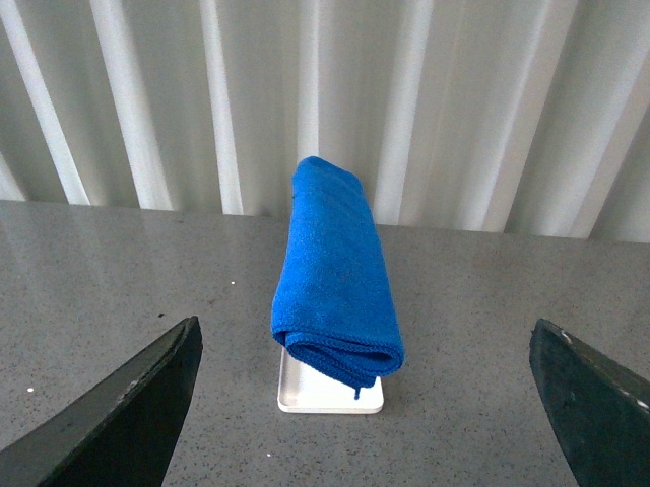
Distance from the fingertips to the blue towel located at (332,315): 211 mm.
